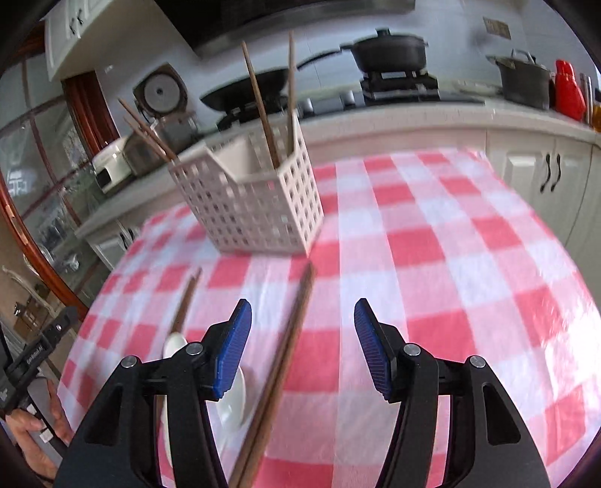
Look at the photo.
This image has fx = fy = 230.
Question: which is nearer, the spot at (260,89) or the spot at (221,212)
Answer: the spot at (221,212)

Question: which is nearer, the spot at (314,443) or the spot at (284,238)
Answer: the spot at (314,443)

Question: which is nearer, the spot at (360,383) or the spot at (384,282)
Answer: the spot at (360,383)

Question: what is distance of the spot at (120,140) to the camera
Measure in centimeters.
Answer: 72.7cm

Question: How much distance lies between the spot at (314,443) and the spot at (384,282), point to point (centimeters)?
Answer: 15.5cm

Question: Estimate the true distance between the spot at (284,238) and the spot at (360,383). Measure in centimeters.
Answer: 16.6cm

